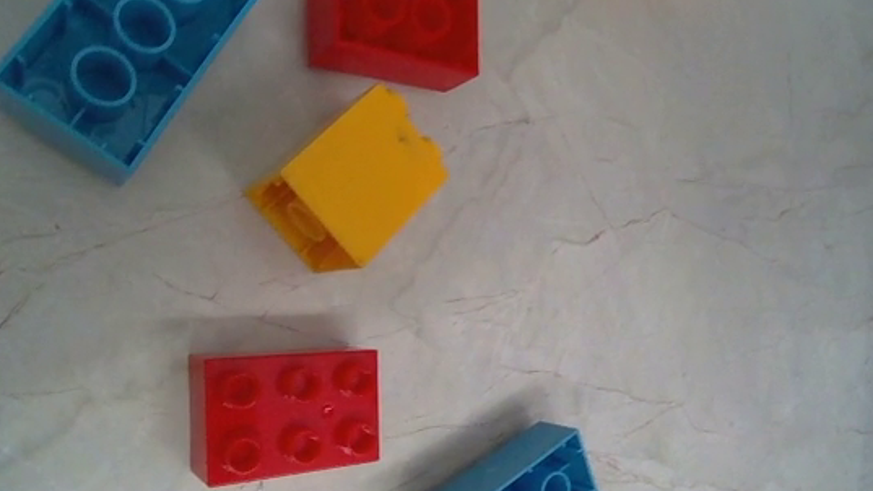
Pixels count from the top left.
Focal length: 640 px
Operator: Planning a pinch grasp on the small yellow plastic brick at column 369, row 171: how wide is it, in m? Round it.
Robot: Around 0.03 m, I'd say.
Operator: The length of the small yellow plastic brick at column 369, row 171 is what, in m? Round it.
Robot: About 0.05 m.
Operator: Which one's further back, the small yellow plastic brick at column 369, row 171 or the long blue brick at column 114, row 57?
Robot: The small yellow plastic brick is deeper.
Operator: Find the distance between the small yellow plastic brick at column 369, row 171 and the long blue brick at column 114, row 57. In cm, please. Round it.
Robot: Approximately 6 cm.
